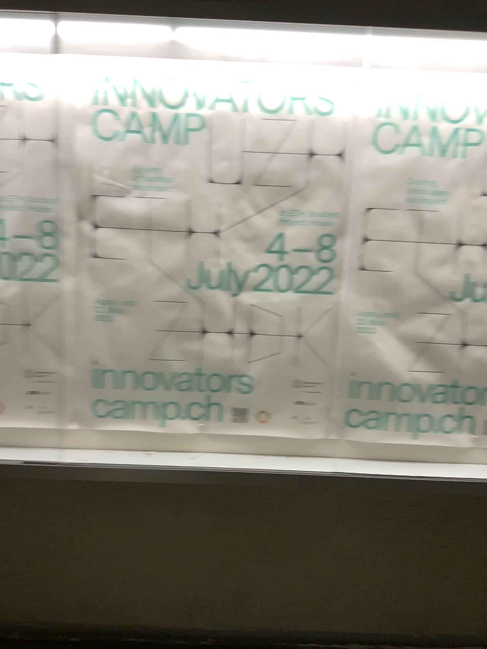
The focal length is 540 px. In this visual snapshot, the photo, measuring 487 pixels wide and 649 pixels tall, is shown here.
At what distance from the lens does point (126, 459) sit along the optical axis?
186cm

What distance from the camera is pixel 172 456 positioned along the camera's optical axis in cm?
189

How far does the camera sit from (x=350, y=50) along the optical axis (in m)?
1.59

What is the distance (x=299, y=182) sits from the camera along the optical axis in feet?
5.81

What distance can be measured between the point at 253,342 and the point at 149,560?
3.04 ft

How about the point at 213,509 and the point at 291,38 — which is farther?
the point at 213,509

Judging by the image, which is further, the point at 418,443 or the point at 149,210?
the point at 418,443

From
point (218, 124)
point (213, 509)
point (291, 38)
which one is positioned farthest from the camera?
point (213, 509)

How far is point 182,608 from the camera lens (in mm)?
2061

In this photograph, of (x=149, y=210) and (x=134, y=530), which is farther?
(x=134, y=530)

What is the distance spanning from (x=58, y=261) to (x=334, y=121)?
3.33 ft

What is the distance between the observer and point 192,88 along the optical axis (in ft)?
5.66

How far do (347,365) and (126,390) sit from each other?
0.77m

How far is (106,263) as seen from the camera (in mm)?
1813

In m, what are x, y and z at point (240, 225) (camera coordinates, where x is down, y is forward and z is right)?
(-0.30, 1.79, -0.01)

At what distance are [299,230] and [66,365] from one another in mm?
920

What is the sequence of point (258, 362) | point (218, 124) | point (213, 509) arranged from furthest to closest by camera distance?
point (213, 509) → point (258, 362) → point (218, 124)

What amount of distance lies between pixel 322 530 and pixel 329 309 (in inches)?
32.8

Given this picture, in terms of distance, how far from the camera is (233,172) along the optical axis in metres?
1.77

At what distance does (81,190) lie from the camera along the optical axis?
177 centimetres

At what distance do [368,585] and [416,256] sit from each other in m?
1.24

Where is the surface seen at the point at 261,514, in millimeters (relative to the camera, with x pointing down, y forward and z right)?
(728, 1997, 69)

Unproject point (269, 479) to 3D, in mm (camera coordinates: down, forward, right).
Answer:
(548, 1833, 89)
